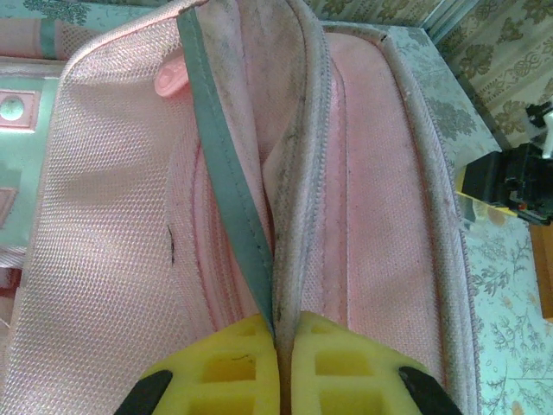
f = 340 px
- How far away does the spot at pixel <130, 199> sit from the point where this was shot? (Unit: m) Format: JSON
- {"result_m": 0.128}
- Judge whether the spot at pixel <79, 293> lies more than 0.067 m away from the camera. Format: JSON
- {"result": true}
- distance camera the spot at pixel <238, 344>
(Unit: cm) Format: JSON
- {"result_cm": 7.4}
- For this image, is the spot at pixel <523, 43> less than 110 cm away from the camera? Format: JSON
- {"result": true}
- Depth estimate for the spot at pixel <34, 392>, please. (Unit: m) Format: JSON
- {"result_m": 0.116}
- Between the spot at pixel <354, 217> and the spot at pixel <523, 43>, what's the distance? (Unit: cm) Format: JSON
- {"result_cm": 71.9}
